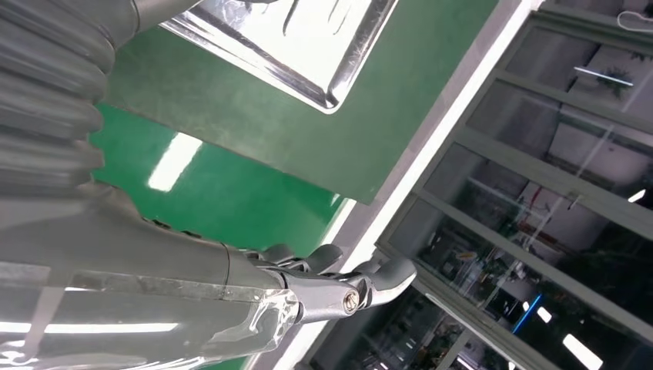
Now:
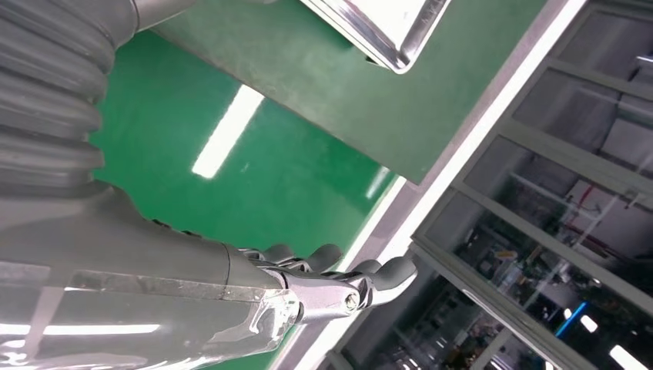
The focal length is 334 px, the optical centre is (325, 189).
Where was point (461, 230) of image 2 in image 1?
[424, 234]
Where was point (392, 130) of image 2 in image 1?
[336, 156]
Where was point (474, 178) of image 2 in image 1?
[434, 183]
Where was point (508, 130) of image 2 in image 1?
[462, 137]
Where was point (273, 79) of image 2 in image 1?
[200, 120]
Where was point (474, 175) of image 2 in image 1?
[433, 180]
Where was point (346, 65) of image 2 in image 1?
[278, 101]
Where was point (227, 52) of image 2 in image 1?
[144, 98]
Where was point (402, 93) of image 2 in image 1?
[343, 121]
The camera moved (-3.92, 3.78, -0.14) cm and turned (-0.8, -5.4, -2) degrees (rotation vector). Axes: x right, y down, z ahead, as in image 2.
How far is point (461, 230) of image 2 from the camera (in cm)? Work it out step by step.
In image 1: (424, 234)
Lens distortion: small
Corrected for the turn = (424, 234) rotated by (0.8, 5.4, 2) degrees = (457, 235)
Disparity in y = 235 − 230 = 5 px, too small to triangulate
Depth by eye ≈ 241.0 cm
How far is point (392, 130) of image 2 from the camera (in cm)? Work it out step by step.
In image 1: (336, 156)
Lens distortion: small
Corrected for the turn = (336, 156) rotated by (0.8, 5.4, 2) degrees = (369, 152)
Disparity in x = 369 − 392 = -23 px
Pixels from centre = 369 − 325 = 44 px
Depth = (focal length × move right − pixels from centre × move ahead) / disparity = (334 × (-3.92) − 44 × (-0.14)) / (-23) = (-1309.28 − (-6.16)) / (-23) = -1303.12 / (-23) = 56.7 cm
